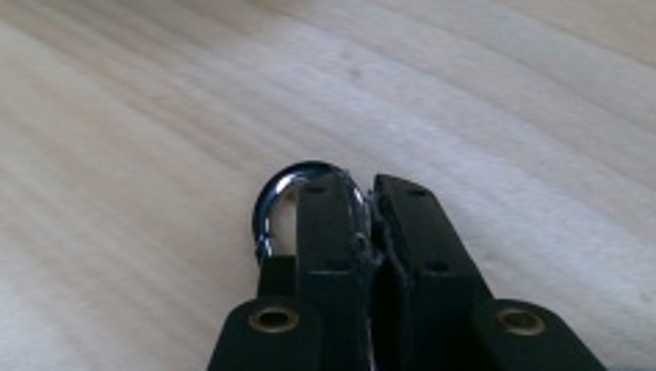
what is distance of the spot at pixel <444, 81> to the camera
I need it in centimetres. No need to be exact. 13 cm
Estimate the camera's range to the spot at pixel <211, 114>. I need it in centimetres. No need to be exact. 12 cm
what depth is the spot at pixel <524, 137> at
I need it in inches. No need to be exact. 5 in
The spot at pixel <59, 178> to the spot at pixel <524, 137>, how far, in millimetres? 94 mm
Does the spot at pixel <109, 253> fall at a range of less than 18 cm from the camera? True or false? true
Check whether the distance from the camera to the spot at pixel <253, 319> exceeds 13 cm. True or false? false
